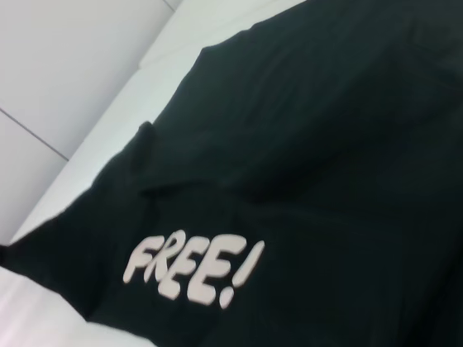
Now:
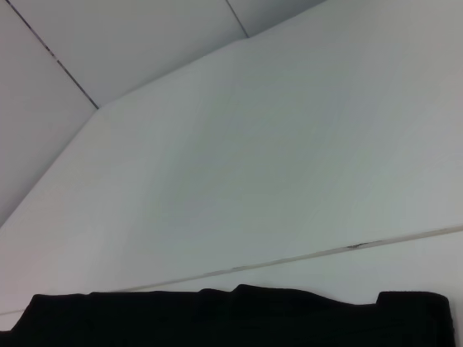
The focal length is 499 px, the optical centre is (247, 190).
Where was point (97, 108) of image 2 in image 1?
out of view
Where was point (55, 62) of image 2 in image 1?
out of view
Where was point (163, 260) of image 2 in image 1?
out of view
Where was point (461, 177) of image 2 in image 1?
out of view
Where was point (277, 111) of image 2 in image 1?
out of view
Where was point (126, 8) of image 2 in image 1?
out of view
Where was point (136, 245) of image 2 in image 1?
out of view
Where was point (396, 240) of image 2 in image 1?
out of view
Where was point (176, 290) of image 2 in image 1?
out of view
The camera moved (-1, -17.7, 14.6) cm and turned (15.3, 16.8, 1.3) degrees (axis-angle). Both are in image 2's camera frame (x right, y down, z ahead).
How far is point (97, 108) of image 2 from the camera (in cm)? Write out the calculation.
Same point in image 1: out of view, so can't triangulate
Depth by eye ≈ 113.1 cm
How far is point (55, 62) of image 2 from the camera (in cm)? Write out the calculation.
Same point in image 1: out of view, so can't triangulate
Depth by eye ≈ 105.1 cm
